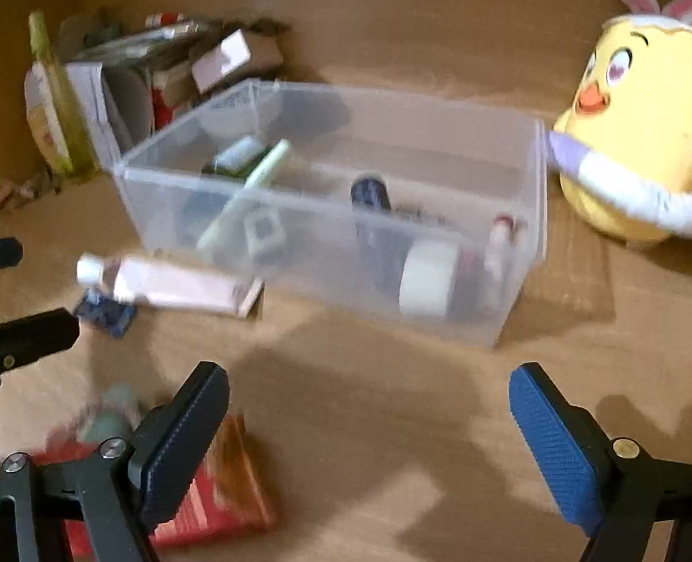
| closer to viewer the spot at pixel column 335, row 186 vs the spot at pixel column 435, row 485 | the spot at pixel column 435, row 485 |
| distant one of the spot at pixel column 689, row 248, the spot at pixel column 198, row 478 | the spot at pixel column 689, row 248 |
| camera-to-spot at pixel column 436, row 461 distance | 15.9 cm |
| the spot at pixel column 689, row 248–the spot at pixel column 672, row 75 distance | 16.7 cm |
